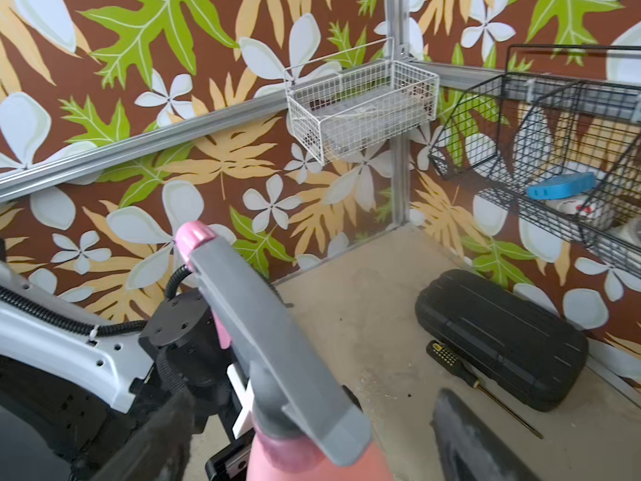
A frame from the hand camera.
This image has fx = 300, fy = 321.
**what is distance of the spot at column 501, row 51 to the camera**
Somewhere near 491 mm.

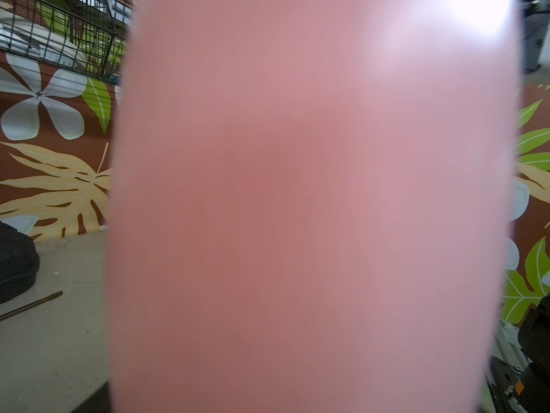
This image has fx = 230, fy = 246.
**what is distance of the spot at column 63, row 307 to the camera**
Somewhere near 307 mm.

